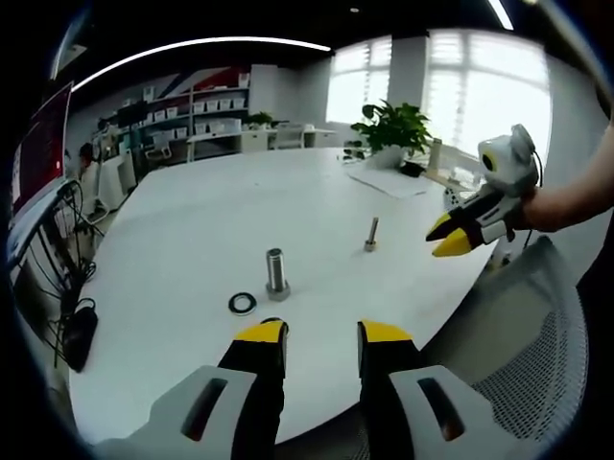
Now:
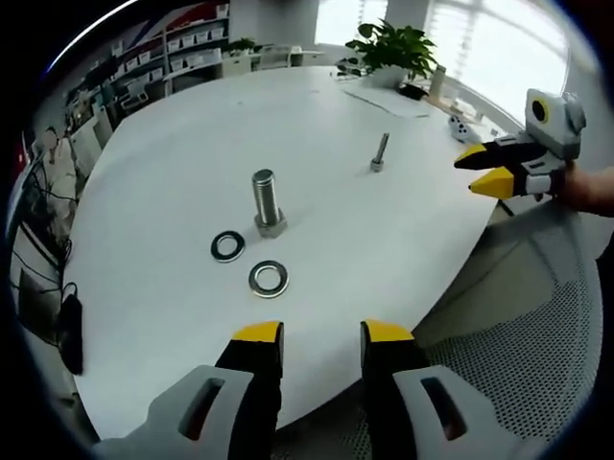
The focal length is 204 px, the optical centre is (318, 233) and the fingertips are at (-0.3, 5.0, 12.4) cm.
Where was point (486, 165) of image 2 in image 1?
[449, 231]
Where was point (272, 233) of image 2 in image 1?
[279, 297]
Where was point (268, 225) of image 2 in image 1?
[276, 291]
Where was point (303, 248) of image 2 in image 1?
[306, 312]
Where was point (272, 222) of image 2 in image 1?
[280, 289]
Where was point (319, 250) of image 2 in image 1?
[317, 313]
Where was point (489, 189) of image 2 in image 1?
[450, 250]
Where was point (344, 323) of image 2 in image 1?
[341, 367]
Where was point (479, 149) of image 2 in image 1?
[445, 219]
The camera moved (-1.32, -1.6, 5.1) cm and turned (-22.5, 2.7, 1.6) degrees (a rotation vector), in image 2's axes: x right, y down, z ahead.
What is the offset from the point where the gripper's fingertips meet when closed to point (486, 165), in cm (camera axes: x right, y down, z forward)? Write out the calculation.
In image 1: (449, 231)
Lens distortion: too large to triangulate
Depth ~ 17.2 cm
Right of the camera ~ 20.3 cm
Down from the camera ~ -8.2 cm
From the fingertips = (right, down, depth) - fingertips = (20.3, -8.2, 17.2) - (-0.3, 5.0, 12.4) = (20.6, -13.2, 4.8) cm
Between the fingers? no
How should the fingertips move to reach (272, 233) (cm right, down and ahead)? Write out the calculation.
In image 1: (279, 297)
Lens distortion: too large to triangulate
Depth ~ 19.7 cm
Right of the camera = (x - centre x) * depth / focal length = (272 - 318) * 19.7 / 204 = -4.4 cm
Down from the camera = (y - centre y) * depth / focal length = (233 - 233) * 19.7 / 204 = 0.0 cm
From the fingertips = (right, down, depth) - fingertips = (-4.4, 0.0, 19.7) - (-0.3, 5.0, 12.4) = (-4.1, -5.0, 7.3) cm
Between the fingers? no
